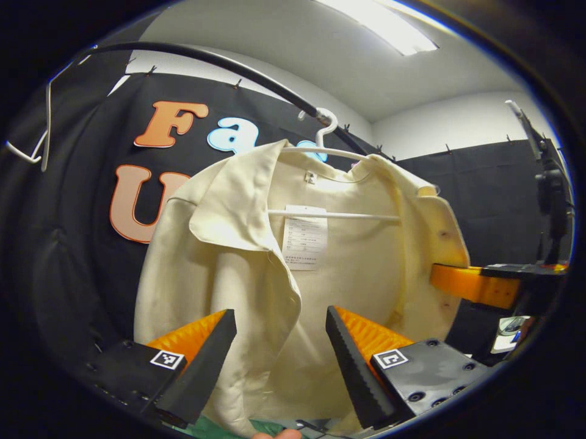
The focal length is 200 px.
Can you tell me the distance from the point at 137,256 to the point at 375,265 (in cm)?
65.9

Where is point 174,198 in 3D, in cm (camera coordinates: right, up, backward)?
(-16.3, 3.4, -23.2)

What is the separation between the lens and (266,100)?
88.1 cm

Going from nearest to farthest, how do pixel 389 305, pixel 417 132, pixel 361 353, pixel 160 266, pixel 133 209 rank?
pixel 361 353, pixel 160 266, pixel 389 305, pixel 133 209, pixel 417 132

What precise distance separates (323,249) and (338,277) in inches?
1.92

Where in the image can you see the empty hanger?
(47, 122)

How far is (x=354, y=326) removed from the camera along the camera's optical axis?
0.105 meters

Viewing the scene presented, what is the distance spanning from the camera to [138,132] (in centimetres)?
52.6

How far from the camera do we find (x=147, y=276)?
0.189 meters

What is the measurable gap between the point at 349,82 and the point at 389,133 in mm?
945

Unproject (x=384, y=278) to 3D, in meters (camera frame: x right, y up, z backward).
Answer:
(0.135, -0.097, -0.250)

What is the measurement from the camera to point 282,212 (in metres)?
0.224

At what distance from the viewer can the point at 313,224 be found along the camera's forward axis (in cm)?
23.5

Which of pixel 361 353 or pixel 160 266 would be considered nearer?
pixel 361 353

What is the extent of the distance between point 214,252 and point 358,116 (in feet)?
9.058

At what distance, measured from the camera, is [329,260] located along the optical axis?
23.9 cm

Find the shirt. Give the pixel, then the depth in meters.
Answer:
(257,256), 0.228 meters

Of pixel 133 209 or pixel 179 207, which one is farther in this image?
pixel 133 209

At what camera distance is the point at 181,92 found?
631 millimetres
